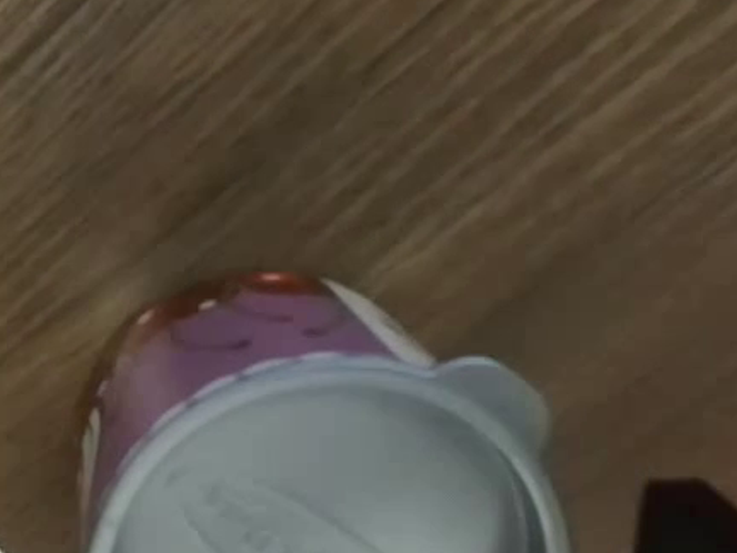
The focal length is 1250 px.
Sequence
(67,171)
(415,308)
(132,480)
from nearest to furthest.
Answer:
1. (132,480)
2. (67,171)
3. (415,308)

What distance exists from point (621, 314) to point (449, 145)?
0.05 meters

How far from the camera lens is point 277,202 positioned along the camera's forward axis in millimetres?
219

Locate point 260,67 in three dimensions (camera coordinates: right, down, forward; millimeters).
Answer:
(-18, -35, 213)

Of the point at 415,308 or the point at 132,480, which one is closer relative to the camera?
the point at 132,480

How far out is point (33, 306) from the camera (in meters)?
0.21

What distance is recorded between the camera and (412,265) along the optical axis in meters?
0.23

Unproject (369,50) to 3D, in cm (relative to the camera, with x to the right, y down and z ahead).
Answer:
(-0.1, -3.7, 21.7)

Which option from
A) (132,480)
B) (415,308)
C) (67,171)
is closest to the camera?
(132,480)

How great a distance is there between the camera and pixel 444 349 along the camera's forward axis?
0.23 meters

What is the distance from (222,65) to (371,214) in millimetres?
37

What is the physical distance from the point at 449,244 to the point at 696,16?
0.176 ft

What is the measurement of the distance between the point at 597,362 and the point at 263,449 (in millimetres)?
92

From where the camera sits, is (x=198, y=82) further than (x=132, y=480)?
Yes

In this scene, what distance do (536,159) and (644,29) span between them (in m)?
0.03

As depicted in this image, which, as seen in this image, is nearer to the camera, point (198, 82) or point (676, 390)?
point (198, 82)

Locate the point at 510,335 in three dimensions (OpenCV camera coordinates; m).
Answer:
(0.025, 0.011, 0.236)

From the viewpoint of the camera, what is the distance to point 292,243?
221 millimetres

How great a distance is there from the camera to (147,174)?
21.2 centimetres

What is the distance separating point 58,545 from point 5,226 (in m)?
0.06

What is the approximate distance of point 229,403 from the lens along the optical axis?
0.16 meters

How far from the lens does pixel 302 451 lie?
0.17 metres

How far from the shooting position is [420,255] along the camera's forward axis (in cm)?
22.8
